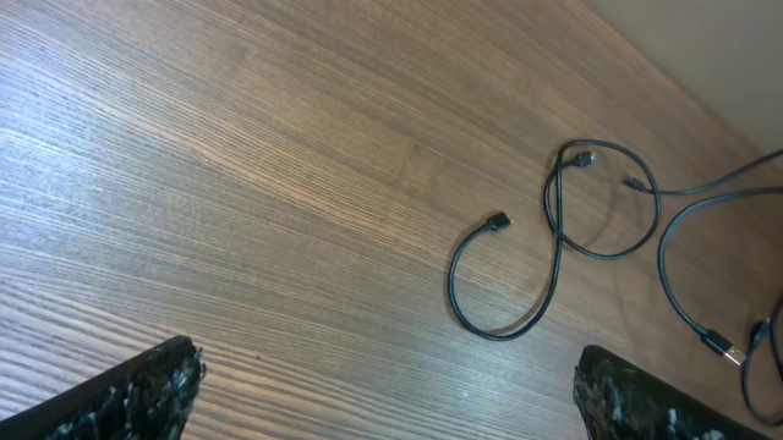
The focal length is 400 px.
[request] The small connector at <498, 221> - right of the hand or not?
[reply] Yes.
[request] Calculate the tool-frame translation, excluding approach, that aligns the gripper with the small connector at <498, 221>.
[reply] 10.9 cm to the right, 10.8 cm down.
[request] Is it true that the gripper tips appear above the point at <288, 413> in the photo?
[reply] Yes.
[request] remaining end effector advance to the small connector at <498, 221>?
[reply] 29.5 cm.
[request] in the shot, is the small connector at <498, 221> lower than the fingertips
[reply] No.
